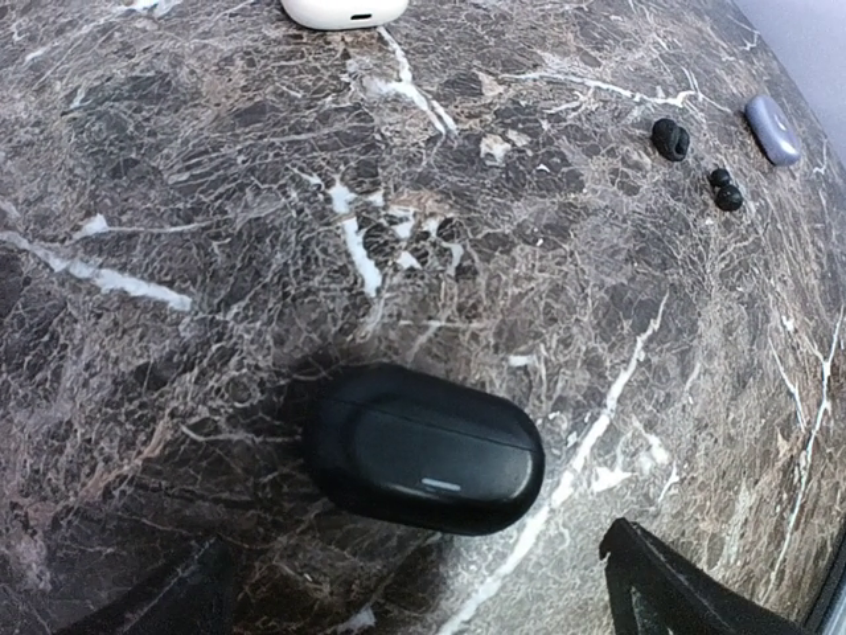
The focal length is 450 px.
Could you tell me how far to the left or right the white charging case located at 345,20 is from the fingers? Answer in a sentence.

It's 1.1 inches left.

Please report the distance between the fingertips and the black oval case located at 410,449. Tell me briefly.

approx 1.0 inches

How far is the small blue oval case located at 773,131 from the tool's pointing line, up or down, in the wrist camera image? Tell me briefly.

4.6 inches up in the tool frame.

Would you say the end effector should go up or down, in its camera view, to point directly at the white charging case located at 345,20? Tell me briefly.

Should be up.

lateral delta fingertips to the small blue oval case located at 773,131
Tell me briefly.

10.9 inches right, roughly.

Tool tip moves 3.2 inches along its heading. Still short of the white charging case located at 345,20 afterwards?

Yes.

